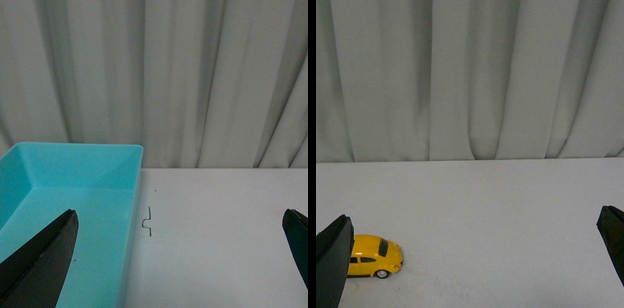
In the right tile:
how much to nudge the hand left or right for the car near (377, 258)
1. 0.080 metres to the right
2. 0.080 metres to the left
2. 0.080 metres to the left
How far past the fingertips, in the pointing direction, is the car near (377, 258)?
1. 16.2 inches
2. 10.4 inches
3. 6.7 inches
3. 6.7 inches
